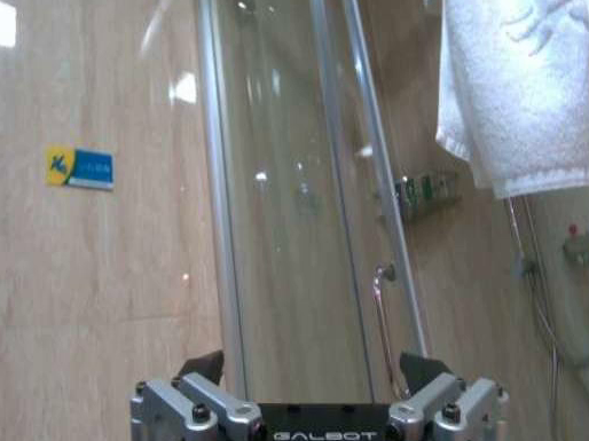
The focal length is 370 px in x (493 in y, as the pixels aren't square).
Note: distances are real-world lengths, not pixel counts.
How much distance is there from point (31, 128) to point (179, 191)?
30.7cm

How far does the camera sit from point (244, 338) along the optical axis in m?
0.870

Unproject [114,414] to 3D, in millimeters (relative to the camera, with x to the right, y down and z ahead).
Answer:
(-349, 280, 700)

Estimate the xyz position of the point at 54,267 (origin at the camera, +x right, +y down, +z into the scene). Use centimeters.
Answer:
(-45.8, 6.7, 69.8)

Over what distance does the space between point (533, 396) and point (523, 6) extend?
3.239ft

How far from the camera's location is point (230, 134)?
97.0 cm

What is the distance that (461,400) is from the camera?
5.55 inches

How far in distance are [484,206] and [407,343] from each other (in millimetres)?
871

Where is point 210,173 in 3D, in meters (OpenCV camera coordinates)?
(-0.220, -0.092, 0.969)

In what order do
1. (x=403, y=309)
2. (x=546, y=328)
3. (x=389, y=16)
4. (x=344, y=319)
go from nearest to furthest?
1. (x=403, y=309)
2. (x=344, y=319)
3. (x=546, y=328)
4. (x=389, y=16)

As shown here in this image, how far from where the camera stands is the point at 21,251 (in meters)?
0.671

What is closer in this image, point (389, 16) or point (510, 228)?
point (510, 228)

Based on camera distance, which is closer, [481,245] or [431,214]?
[481,245]

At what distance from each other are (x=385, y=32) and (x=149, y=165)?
46.64 inches

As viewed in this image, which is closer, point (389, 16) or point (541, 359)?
point (541, 359)

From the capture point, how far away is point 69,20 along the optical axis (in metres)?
0.829

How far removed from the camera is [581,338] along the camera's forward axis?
40.27 inches

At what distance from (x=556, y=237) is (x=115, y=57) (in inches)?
49.40

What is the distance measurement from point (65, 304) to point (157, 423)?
0.675 metres

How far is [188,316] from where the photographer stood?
0.843m

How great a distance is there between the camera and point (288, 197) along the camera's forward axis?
784 mm

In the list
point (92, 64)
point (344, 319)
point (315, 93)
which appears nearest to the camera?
point (344, 319)

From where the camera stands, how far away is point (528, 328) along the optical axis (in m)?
1.129
